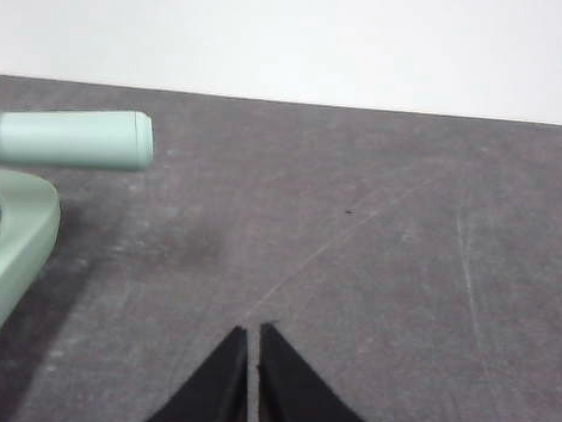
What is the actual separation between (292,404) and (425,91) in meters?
0.67

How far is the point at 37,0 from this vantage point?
0.66 m

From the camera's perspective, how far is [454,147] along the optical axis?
2.044 feet

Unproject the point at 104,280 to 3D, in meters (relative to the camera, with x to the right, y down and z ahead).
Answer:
(-0.116, 0.046, 0.348)

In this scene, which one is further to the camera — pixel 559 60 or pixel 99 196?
pixel 559 60

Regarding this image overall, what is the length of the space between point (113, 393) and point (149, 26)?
52.1 centimetres

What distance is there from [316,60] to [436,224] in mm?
314

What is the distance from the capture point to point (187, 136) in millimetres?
577

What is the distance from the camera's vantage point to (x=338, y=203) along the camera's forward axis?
0.48 metres

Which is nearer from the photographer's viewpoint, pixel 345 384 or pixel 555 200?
pixel 345 384

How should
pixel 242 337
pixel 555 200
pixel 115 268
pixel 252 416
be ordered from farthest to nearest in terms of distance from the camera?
1. pixel 555 200
2. pixel 115 268
3. pixel 252 416
4. pixel 242 337

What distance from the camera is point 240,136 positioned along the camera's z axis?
0.59 m

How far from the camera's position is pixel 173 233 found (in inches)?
16.07

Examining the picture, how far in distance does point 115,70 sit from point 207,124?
0.18 meters

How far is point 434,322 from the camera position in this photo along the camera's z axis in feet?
1.15

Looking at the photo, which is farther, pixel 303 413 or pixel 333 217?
pixel 333 217

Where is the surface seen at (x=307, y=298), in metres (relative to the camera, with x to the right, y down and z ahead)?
(0.017, 0.058, 0.355)

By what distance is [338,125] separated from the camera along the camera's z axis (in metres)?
0.65

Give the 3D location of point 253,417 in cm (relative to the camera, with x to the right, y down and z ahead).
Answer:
(-1.4, 10.3, 26.8)

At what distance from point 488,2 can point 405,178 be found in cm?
26.7

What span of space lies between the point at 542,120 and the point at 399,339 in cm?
50.6

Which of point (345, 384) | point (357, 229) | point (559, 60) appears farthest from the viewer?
point (559, 60)

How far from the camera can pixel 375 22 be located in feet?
2.17
